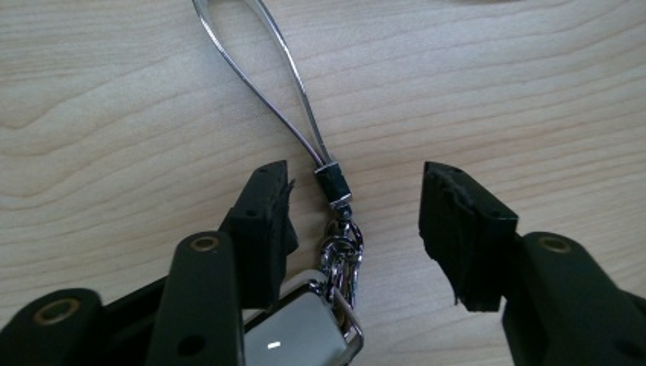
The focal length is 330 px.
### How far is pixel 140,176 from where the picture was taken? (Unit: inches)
4.9 in.

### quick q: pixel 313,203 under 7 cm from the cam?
No.

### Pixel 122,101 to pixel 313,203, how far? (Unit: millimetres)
81 mm.

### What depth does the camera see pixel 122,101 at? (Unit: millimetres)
122 mm.

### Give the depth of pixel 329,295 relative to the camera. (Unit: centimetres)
12.2 cm.

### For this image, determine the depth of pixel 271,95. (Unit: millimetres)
125 mm.

